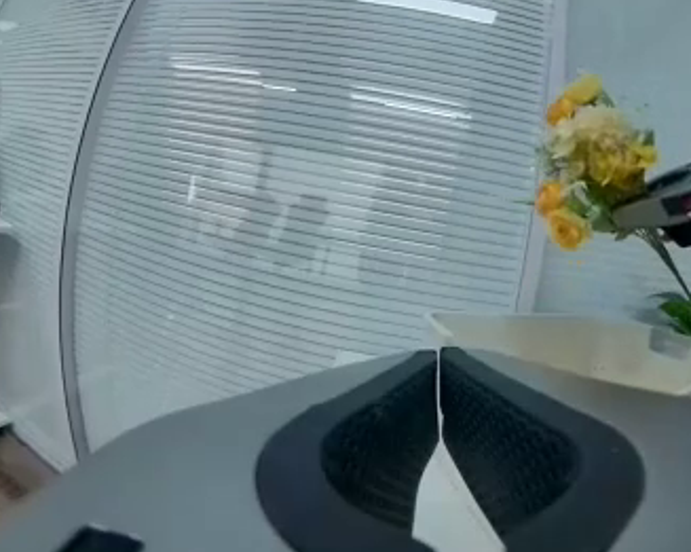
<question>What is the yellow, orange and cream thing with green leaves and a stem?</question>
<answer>It is a bunch of flowers.</answer>
<question>Compute the depth of the blinds at <315, 92> in camera coordinates. Round it.</question>
<answer>Looking through the camera, the blinds at <315, 92> are about 0.57m away.</answer>
<question>How far from the camera would you say the surface at <265, 15> is? Round it.</question>
<answer>Measured from the camera, the surface at <265, 15> is 0.57m away.</answer>
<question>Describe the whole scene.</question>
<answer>A gripper with black fingers is over a gray surface, facing glass panels with horizontal stripes that reflect the lights. On the right, a bunch of yellow and orange flowers is next to a gray and black tool or gripper, above a pale container. A small dark object sits near the lower left.</answer>
<question>Estimate the camera's range to the surface at <624, 214>. Round it.</question>
<answer>The depth of the surface at <624, 214> is 0.21m.</answer>
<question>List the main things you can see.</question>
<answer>Flowers, a cream-colored tray or container, a gray surface, striped glass panels, black gripper fingers, part of another gripper or tool</answer>
